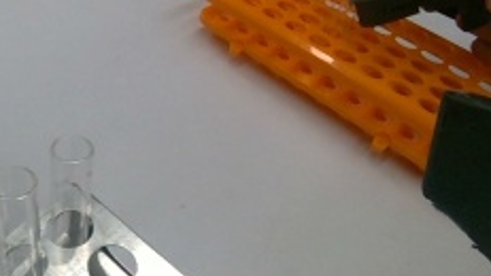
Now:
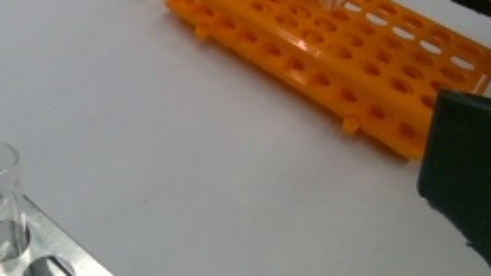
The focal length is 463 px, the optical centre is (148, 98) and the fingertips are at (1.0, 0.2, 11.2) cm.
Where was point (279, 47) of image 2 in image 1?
[311, 65]
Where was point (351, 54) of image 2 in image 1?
[382, 74]
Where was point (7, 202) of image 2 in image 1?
[72, 193]
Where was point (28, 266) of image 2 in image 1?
[93, 253]
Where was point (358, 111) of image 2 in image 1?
[387, 130]
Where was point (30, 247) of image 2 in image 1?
[94, 235]
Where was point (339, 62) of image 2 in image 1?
[369, 82]
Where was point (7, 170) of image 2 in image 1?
[81, 161]
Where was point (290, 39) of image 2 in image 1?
[322, 58]
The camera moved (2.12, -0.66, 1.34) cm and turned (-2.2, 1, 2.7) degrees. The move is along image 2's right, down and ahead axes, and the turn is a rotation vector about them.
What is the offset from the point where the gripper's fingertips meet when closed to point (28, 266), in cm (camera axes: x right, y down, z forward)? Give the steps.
In image 1: (93, 253)
Lens distortion: small
Without the rotation = (93, 253) rotated by (2.2, -1, -2.7) degrees = (92, 236)
Shift in x = 92 − 28 = 64 px
Pixels from centre = 92 − 148 = -56 px
Depth = (focal length × move right − pixels from centre × move ahead) / shift = (463 × 2.12 − (-56) × 1.34) / 64 = (981.56 − (-75.04)) / 64 = 1056.6 / 64 = 16.5 cm
Right of the camera = (x − centre x) × depth / focal length = (28 − 148) × 16.5 / 463 = -4.3 cm
Down from the camera = (y − centre y) × depth / focal length = (266 − 98) × 16.5 / 463 = 6.0 cm
Offset = (right, down, depth) − fingertips = (-4.3, 6.0, 16.5) − (1.0, 0.2, 11.2) = (-5.3, 5.8, 5.3) cm
Between the fingers? no
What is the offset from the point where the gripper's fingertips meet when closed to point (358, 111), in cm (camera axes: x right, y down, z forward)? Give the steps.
In image 1: (387, 130)
Lens distortion: small, but there's too little parallax to triangulate reliably
Depth by eye ≈ 32.3 cm
Right of the camera = (x − centre x) × depth / focal length = (358 − 148) × 32.3 / 463 = 14.7 cm
Down from the camera = (y − centre y) × depth / focal length = (111 − 98) × 32.3 / 463 = 0.9 cm
Offset = (right, down, depth) − fingertips = (14.7, 0.9, 32.3) − (1.0, 0.2, 11.2) = (13.7, 0.7, 21.1) cm
Between the fingers? no
